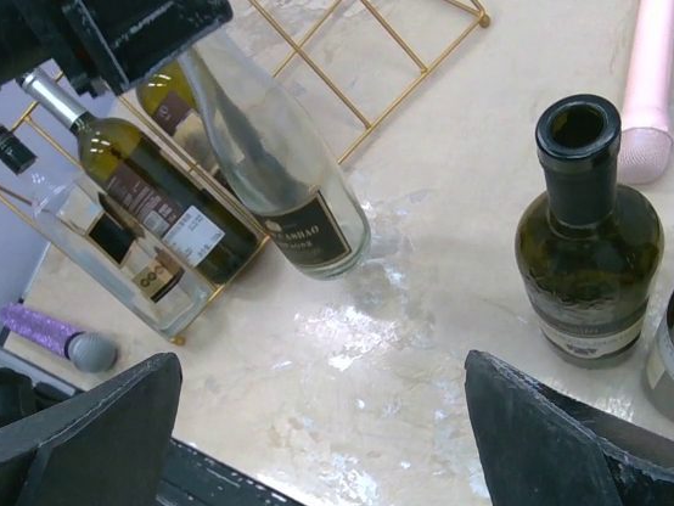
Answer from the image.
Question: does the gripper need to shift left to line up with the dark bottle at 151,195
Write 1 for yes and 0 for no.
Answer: 1

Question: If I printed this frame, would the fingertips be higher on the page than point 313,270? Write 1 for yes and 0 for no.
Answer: 0.

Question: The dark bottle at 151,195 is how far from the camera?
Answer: 539 mm.

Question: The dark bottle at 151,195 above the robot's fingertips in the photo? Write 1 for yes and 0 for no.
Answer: 1.

